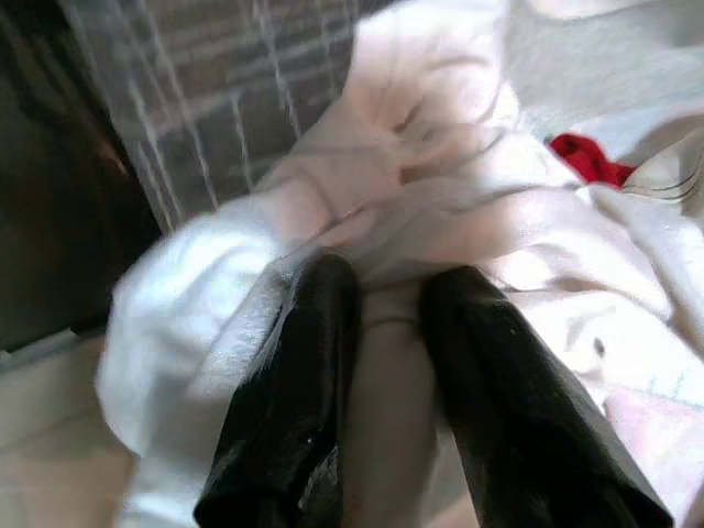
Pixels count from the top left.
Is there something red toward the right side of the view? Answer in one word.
Yes
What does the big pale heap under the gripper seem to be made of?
It seems to be made of soft fabric.
What's the distance from my viewpoint to the white garment @ (221, 298)?
Roughly 10.0 centimeters
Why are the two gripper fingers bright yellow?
The gripper fingers are actually black, not yellow.
